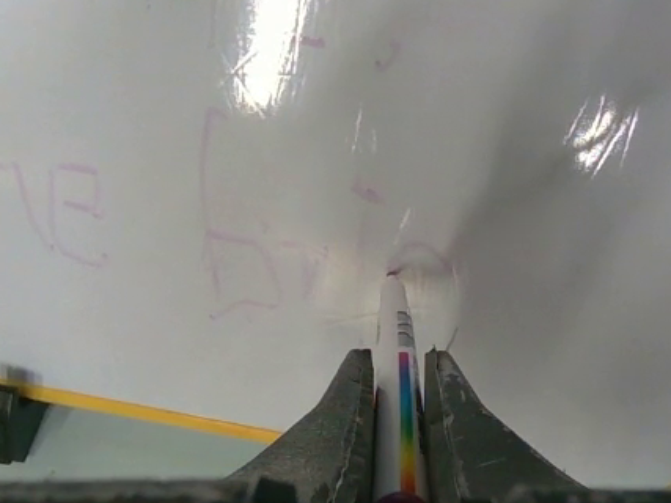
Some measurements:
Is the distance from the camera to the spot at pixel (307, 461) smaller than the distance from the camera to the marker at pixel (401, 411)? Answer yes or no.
yes
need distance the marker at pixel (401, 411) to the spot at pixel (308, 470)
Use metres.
~0.036 m
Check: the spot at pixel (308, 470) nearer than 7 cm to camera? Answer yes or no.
no
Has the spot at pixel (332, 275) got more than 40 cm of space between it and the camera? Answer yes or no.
no
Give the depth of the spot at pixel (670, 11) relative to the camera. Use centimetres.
~19.1 cm
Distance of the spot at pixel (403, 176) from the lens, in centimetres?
~21.9 cm
